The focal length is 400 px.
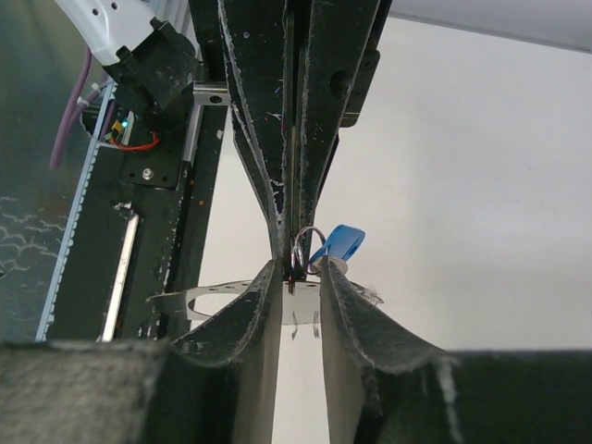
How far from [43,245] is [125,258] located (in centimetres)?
9.5

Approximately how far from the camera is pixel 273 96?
0.13 m

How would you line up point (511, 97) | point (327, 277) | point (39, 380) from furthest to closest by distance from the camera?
point (511, 97), point (327, 277), point (39, 380)

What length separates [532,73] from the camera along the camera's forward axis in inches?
25.22

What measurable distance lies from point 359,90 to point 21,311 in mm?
457

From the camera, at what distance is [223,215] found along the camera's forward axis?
0.51 m

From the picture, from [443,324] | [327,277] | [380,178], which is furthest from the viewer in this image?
[380,178]

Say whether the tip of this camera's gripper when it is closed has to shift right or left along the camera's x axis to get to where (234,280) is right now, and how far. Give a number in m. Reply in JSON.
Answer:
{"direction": "left", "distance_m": 0.075}

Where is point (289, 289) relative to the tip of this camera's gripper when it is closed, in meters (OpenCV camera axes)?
(-0.004, 0.010, 0.011)

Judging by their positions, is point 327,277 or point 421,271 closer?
point 327,277

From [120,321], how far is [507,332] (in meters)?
0.47

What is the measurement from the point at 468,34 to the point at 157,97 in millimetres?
521

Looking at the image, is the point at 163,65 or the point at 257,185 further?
the point at 163,65

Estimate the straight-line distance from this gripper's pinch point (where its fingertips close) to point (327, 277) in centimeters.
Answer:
3.1

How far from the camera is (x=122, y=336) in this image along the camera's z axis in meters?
0.45

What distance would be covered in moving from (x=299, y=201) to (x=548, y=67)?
698 mm

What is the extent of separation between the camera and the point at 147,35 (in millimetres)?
399

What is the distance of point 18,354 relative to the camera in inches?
1.31

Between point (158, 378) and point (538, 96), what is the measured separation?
0.75 metres

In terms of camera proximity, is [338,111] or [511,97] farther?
[511,97]

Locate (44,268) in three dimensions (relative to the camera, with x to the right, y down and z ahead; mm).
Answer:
(-288, 54, 461)

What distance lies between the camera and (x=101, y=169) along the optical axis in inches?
19.84

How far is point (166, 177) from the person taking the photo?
1.664ft

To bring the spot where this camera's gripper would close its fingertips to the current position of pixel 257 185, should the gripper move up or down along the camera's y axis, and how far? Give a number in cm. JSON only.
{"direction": "up", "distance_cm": 3.3}

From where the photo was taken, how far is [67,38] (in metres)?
0.56

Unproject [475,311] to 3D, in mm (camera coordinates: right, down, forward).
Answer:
(233, 115, 509)

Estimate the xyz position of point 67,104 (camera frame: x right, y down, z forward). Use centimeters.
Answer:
(-29.8, -15.2, 52.2)
